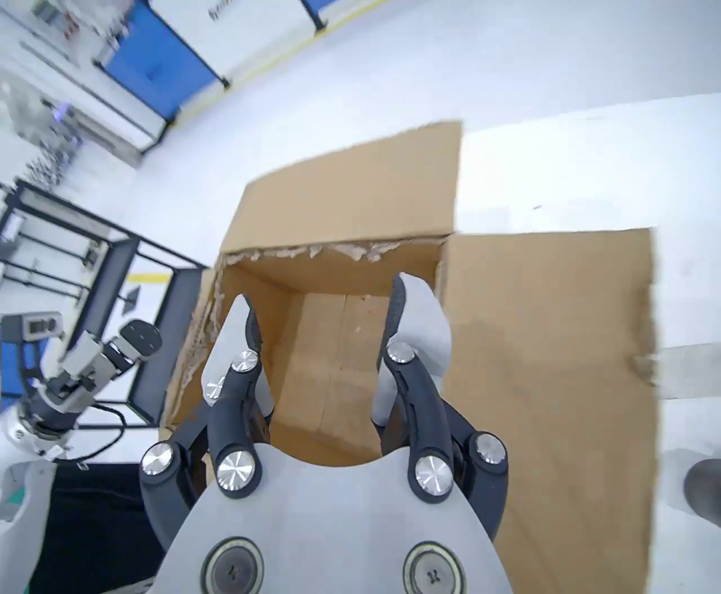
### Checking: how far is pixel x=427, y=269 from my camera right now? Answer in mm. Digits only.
276

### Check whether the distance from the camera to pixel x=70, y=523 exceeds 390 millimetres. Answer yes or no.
Yes.

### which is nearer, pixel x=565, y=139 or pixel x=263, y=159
pixel x=565, y=139

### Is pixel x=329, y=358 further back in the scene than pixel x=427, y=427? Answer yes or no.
Yes.

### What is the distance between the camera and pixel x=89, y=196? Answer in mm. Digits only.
3755

